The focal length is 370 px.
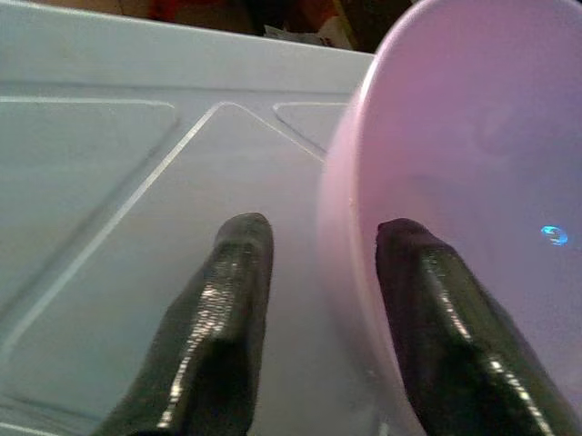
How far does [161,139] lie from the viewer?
10.3 cm

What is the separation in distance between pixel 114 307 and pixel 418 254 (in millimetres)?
67

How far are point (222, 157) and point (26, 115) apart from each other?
0.160ft

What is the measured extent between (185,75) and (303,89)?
45mm

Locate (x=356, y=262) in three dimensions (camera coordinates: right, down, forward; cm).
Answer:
(1.4, 1.1, 7.8)

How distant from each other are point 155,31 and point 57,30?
27mm

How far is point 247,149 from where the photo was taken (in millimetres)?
117

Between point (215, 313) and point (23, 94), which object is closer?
point (215, 313)

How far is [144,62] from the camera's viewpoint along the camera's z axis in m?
0.107

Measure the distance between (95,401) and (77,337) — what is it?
14 millimetres

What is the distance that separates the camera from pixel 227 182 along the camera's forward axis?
0.109 metres

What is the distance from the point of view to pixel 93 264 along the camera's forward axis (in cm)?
8.4

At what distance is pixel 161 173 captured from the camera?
0.100 metres

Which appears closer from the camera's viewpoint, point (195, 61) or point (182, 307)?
point (182, 307)

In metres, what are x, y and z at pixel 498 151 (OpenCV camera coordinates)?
(0.089, -0.026, 0.156)

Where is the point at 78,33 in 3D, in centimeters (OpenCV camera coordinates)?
(-5.7, -4.9, 9.9)

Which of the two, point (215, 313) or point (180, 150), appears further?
point (180, 150)

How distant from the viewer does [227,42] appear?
126 millimetres

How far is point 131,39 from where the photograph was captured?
0.350ft

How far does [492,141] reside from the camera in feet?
0.503

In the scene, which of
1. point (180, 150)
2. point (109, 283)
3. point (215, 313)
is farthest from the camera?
point (180, 150)

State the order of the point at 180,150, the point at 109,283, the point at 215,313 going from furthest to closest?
the point at 180,150 → the point at 109,283 → the point at 215,313
